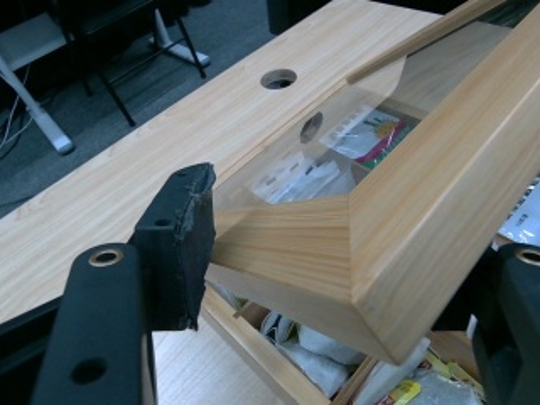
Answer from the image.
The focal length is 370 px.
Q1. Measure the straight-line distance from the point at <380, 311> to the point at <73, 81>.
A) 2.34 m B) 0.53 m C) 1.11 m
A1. A

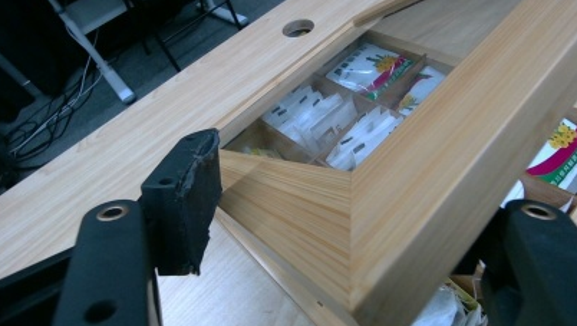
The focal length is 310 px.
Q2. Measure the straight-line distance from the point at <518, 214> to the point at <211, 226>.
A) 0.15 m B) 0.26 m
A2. B

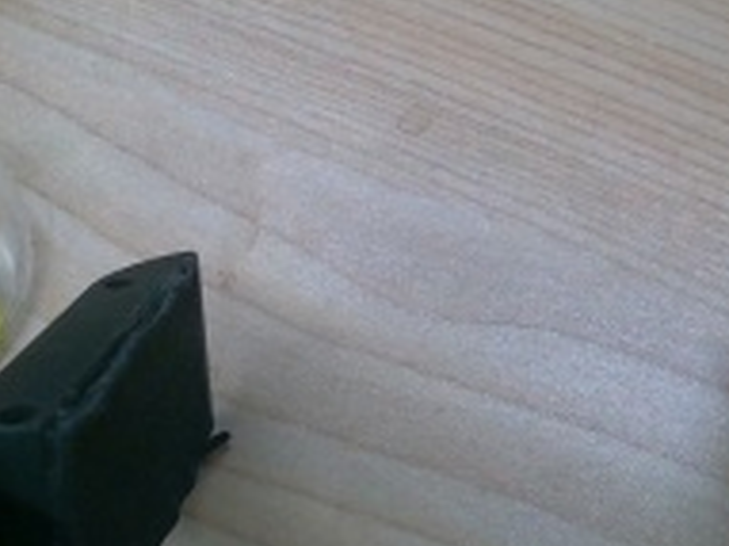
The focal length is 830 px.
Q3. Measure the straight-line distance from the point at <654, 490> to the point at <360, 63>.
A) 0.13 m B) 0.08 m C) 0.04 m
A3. B

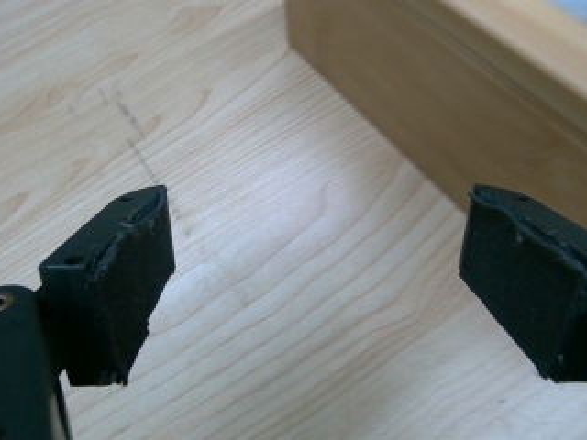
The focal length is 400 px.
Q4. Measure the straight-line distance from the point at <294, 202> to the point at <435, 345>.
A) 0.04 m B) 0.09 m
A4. B

